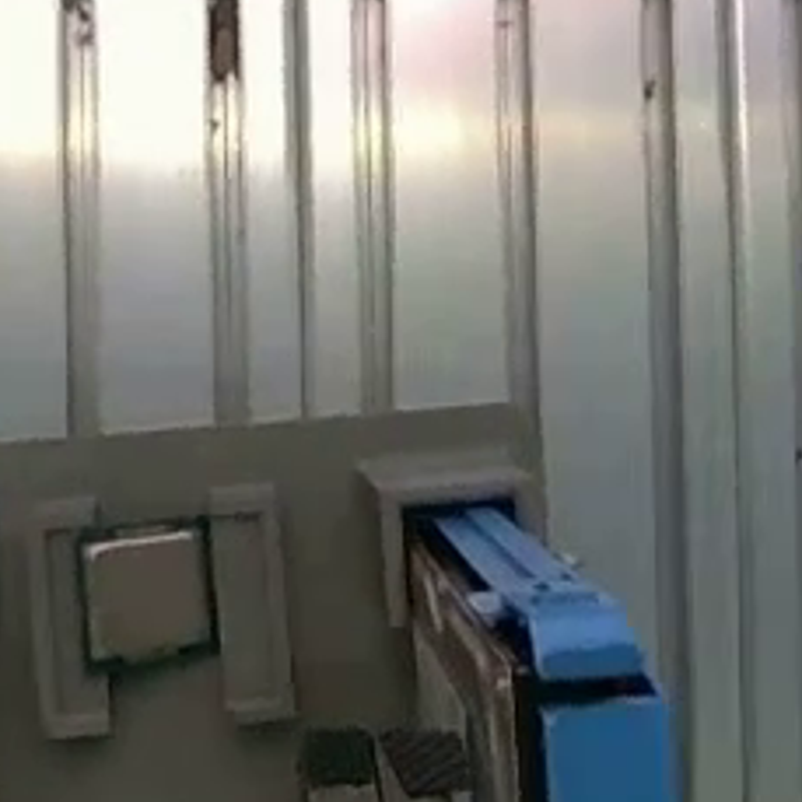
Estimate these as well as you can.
<question>Lowering the maximum range of a depth filter until one of the disk or the square chip located at (x=148, y=597) is dropped, which goes first?
A) the disk
B) the square chip</question>
<answer>B</answer>
<question>Suppose a cable pulls the square chip located at (x=148, y=597) and the disk toward the lens at the same speed. Does the disk arrive first?
A) yes
B) no</question>
<answer>A</answer>
<question>To guide a person at the camera from the disk to the square chip located at (x=148, y=597), do I say go left or right?
A) right
B) left</question>
<answer>B</answer>
<question>If a tool must reach the square chip located at (x=148, y=597) from the side not facing the disk, is that left or right, from the camera's view?
A) left
B) right</question>
<answer>A</answer>
